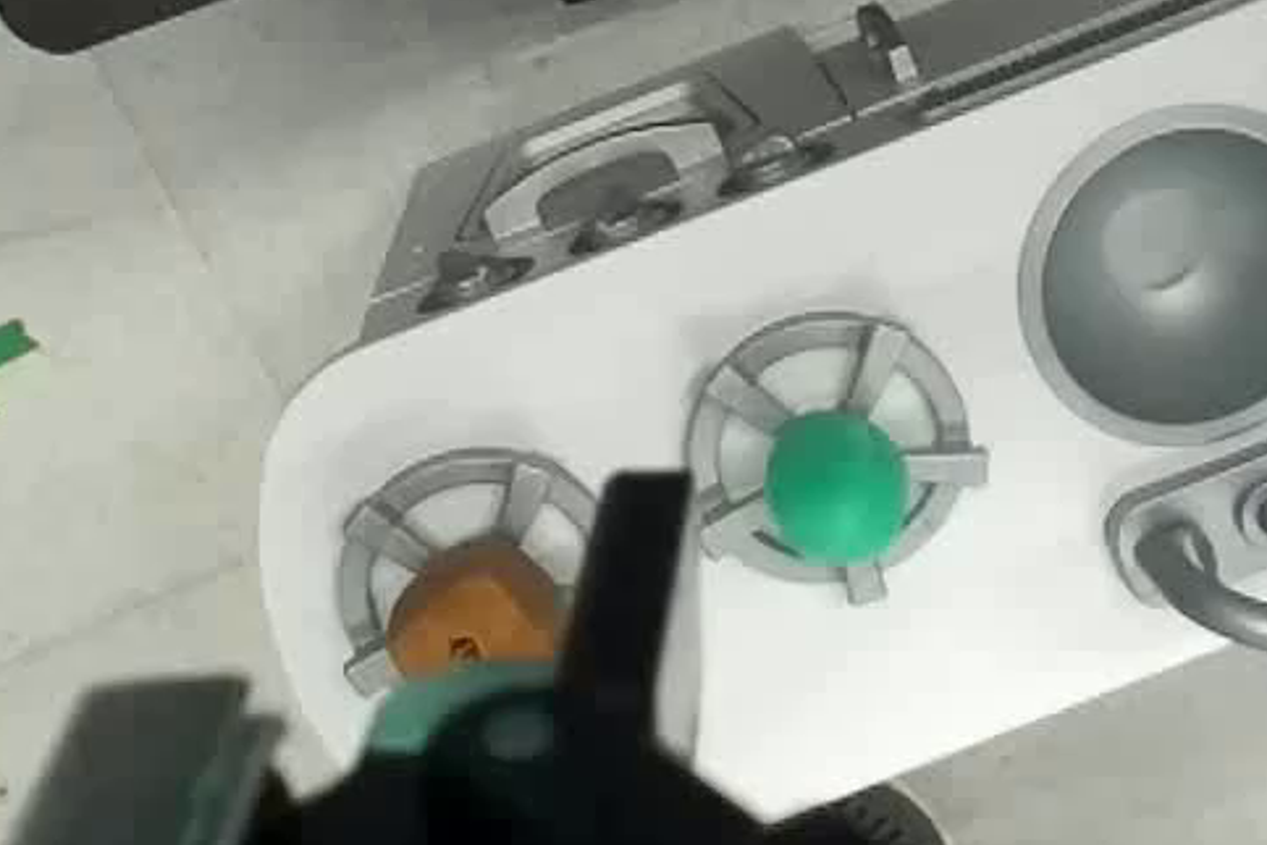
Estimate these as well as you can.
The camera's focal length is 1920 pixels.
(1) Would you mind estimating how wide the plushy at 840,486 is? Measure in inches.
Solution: 2.6 in
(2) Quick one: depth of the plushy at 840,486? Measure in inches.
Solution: 33.7 in
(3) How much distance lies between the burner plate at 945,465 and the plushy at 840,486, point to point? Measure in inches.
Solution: 2.4 in
